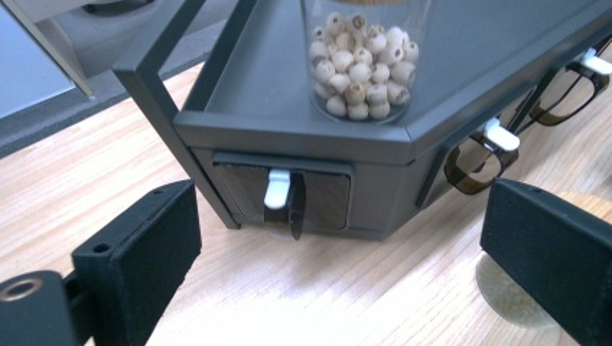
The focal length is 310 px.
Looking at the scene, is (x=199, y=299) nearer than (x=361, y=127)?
No

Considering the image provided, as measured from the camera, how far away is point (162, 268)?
0.073m

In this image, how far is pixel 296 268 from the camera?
245mm

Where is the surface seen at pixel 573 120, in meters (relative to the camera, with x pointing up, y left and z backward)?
(0.053, -0.268, -0.311)

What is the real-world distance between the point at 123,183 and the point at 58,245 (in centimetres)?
7.5

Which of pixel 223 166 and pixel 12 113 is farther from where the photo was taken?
pixel 12 113

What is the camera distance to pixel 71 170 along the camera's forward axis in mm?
327

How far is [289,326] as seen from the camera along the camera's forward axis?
22.0cm

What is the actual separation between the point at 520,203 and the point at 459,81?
0.446 feet

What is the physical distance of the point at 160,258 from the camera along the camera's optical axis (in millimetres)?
73

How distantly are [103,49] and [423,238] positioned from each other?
1.724m

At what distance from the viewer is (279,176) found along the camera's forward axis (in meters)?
0.176

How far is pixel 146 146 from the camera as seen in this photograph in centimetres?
34.0

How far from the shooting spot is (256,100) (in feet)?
0.625

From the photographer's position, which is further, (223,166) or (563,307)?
(223,166)

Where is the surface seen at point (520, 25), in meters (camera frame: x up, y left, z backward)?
(0.104, -0.149, -0.217)

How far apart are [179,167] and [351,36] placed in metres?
0.241

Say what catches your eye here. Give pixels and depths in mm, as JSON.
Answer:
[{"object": "white latch", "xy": [279, 189], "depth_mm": 174}]
